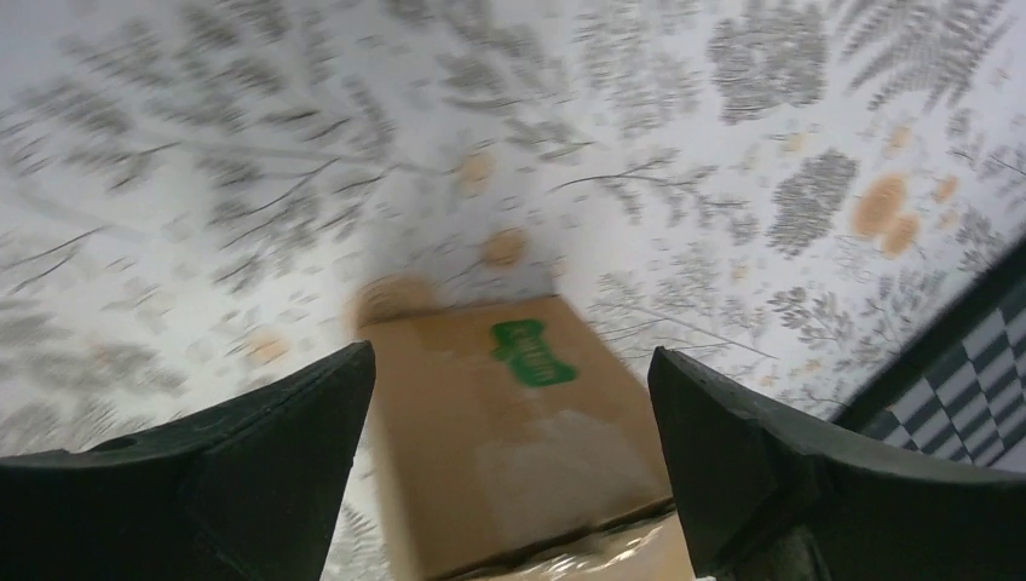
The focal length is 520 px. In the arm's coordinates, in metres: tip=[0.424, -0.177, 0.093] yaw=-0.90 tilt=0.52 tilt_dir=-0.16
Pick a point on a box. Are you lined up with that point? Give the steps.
Box: pixel (511, 420)
Going straight down, the gripper lands at: (433, 250)
Gap right in the picture ≈ 0.003 m
Gap up in the picture ≈ -0.028 m
Picture right, in the arm's axes = (cos(yaw), sin(yaw)) = (cos(-0.90), sin(-0.90)) = (0.622, -0.783)
Picture up, in the arm's axes = (-sin(yaw), cos(yaw)) = (0.783, 0.622)
Move = gap right * picture right + gap up * picture up = 0.003 * (0.622, -0.783) + (-0.028) * (0.783, 0.622) = (-0.020, -0.020) m
Goal = tip + move = (0.424, -0.177) + (-0.020, -0.020) = (0.404, -0.197) m
Length of the move = sqrt((-0.020)^2 + (-0.020)^2) = 0.028 m
Lined up (within 0.02 m)? 0.028 >= 0.02, so no
